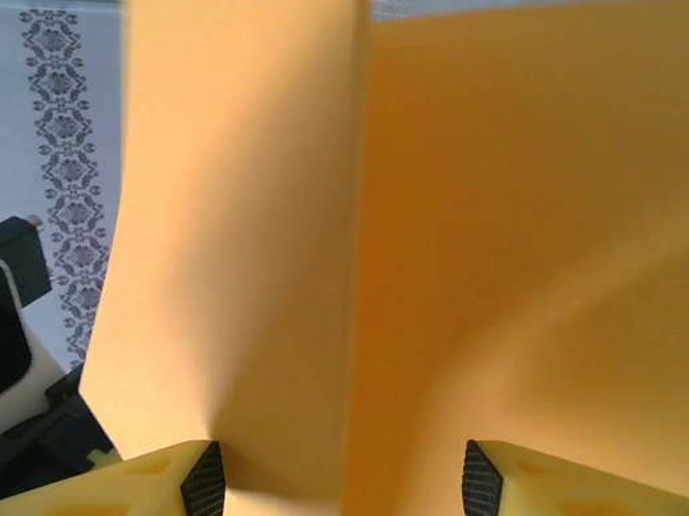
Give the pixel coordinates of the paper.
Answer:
(515, 210)

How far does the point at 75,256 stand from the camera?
28.46 inches

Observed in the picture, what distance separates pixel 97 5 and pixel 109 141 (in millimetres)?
185

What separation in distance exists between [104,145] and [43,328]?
268 mm

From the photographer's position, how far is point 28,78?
702 millimetres

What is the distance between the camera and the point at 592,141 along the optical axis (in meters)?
0.130

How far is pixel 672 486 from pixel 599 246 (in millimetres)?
59

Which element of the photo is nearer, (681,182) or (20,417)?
(681,182)

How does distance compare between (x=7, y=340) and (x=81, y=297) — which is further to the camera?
(x=81, y=297)

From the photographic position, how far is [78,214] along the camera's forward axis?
725 mm

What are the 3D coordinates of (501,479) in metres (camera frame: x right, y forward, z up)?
(0.022, 0.074, -0.032)

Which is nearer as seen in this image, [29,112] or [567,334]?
[567,334]

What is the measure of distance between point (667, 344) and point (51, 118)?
31.05 inches

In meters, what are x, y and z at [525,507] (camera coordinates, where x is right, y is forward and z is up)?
(0.023, 0.066, -0.032)

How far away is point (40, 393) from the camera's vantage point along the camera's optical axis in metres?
0.155

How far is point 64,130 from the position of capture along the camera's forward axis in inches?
28.28

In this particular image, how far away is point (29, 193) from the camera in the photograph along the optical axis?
2.306 ft

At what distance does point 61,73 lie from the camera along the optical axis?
2.351 feet
